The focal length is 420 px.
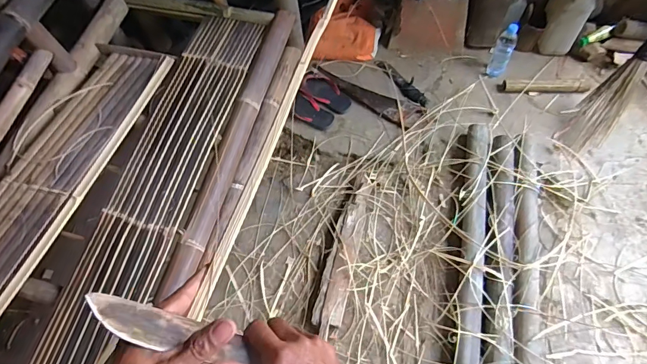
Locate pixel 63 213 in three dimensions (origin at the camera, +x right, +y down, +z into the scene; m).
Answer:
(-0.678, 0.083, 1.118)

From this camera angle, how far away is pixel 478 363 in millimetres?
1107

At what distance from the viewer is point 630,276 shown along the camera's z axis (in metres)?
1.223

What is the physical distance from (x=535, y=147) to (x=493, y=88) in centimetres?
29.8

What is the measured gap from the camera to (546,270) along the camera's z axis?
123.2cm

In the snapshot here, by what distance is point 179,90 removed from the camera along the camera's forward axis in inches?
50.19

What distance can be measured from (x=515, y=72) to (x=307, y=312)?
1.123 meters

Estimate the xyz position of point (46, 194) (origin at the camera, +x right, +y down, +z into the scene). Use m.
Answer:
(-0.728, 0.035, 1.128)

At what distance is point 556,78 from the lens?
1.475 metres

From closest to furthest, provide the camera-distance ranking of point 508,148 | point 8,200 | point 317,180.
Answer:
1. point 8,200
2. point 508,148
3. point 317,180

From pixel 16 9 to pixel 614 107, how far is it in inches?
68.92

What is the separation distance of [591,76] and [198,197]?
1.412 m

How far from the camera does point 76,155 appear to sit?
1.191m

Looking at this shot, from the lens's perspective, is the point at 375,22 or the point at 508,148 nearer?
the point at 508,148

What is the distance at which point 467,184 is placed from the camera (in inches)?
52.60

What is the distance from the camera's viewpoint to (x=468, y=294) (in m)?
1.196

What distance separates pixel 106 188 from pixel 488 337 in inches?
44.43

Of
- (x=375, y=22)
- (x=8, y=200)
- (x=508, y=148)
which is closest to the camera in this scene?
(x=8, y=200)

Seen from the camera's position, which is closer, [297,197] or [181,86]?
[181,86]

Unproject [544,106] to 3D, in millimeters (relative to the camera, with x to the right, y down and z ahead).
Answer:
(801, -271, 1481)

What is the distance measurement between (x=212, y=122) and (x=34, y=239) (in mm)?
535

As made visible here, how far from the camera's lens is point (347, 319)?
127.1 centimetres

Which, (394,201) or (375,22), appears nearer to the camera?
(394,201)
